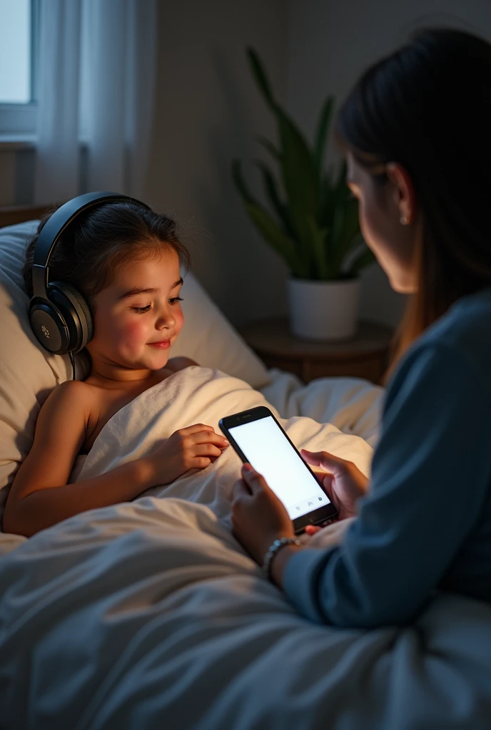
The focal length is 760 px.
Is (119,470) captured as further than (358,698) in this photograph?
Yes

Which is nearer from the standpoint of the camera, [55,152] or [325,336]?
[55,152]

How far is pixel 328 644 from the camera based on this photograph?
2.42 feet

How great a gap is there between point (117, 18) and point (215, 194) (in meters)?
0.78

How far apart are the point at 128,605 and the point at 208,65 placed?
2.05m

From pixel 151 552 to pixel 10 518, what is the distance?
369mm

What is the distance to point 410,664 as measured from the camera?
2.32 feet

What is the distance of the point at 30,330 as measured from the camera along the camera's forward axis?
1.29 meters

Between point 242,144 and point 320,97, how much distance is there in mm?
391

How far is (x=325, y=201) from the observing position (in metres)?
2.38

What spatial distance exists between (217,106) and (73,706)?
84.6 inches

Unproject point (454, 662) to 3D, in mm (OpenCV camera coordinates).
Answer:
(197, 281, 713)

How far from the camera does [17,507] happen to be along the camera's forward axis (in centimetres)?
112

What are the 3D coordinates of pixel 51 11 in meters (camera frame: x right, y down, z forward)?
(-0.46, -0.84, 1.78)

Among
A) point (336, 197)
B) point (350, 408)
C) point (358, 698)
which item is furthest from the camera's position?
point (336, 197)

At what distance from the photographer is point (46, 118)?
1.85 meters

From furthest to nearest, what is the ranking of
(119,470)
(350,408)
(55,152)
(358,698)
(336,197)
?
(336,197)
(55,152)
(350,408)
(119,470)
(358,698)

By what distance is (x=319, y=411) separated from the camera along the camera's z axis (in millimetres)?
1568

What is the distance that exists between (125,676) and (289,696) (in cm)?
17

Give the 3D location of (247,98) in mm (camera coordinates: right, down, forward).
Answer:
(6, -939, 2654)

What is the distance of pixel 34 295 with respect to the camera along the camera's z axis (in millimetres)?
1248

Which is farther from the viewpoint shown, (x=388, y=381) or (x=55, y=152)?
(x=55, y=152)

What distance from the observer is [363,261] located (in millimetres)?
2385
